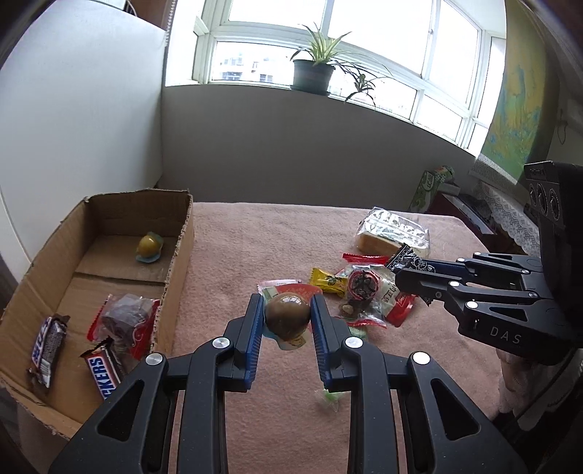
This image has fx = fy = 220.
If the photo were cut along a vertical line running between the potted plant and the red-edged packet at pixel (125, 317), which piece would hold the red-edged packet at pixel (125, 317), the left or right one?

left

The red-edged packet at pixel (125, 317) would linger in the frame longest under a pan in which direction, left or right?

left

Within the frame, could more equal-width items be lined up side by side to the right of the open cardboard box at pixel (175, 263) than to its left?

yes

